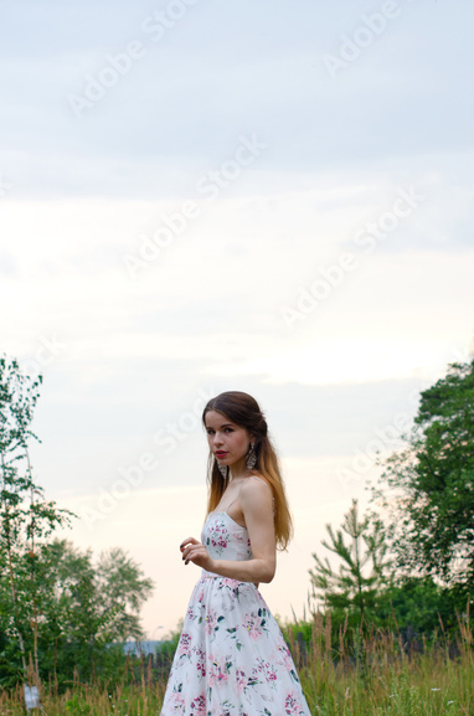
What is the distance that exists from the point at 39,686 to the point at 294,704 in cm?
536

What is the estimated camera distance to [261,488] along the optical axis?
4782mm

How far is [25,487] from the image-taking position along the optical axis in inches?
570

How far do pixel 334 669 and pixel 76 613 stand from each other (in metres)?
6.66

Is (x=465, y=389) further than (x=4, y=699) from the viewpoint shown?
Yes

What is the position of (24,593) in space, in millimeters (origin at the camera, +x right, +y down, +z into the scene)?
(-2643, 2924, 14273)

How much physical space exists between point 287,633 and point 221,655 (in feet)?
15.3

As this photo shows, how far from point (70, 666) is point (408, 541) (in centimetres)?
2304

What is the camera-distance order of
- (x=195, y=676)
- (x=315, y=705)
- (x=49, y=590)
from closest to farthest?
(x=195, y=676) < (x=315, y=705) < (x=49, y=590)

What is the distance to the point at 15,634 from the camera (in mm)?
14353

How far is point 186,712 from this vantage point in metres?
4.62

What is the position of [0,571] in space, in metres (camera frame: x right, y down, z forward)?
(-3.09, 2.78, 15.04)

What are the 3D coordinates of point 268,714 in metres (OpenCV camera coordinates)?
(0.13, 1.43, 4.57)

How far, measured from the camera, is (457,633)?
9.66 meters

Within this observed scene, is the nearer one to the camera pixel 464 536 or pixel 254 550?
pixel 254 550

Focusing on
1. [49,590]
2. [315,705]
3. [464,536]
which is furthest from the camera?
[464,536]

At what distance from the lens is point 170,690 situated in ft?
15.5

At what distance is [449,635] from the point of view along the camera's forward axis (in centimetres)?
970

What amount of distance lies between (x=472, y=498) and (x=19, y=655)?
21226mm

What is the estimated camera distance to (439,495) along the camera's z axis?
34.5 metres

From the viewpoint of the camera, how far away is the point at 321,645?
865cm

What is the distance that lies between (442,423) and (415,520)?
3.12m
